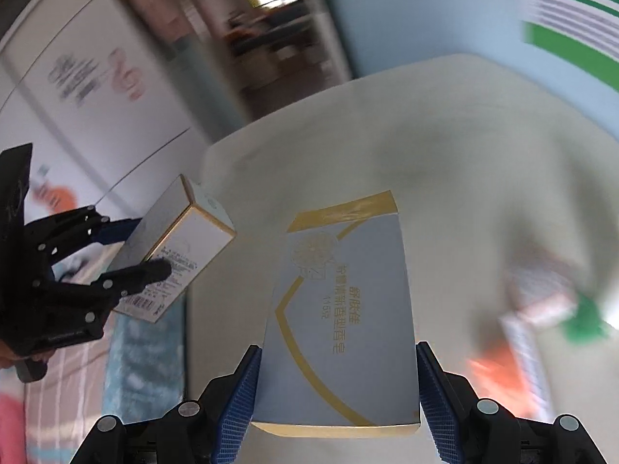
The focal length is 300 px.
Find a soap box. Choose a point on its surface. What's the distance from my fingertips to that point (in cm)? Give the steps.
Where the fingertips would meet: at (341, 359), depth ≈ 12.9 cm
Soap box: at (338, 372), depth ≈ 9.4 cm
Forward = object depth - fingertip depth = 9.4 - 12.9 = -3.5 cm
Right of the fingertips ≈ -0.1 cm
Down from the fingertips ≈ -0.5 cm
Straight-line distance = sqrt(forward^2 + right^2 + down^2) = sqrt((-3.5)^2 + (-0.1)^2 + (-0.5)^2) = 3.5 cm
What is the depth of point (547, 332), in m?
0.195
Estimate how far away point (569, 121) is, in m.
0.298
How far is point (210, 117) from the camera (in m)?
1.685
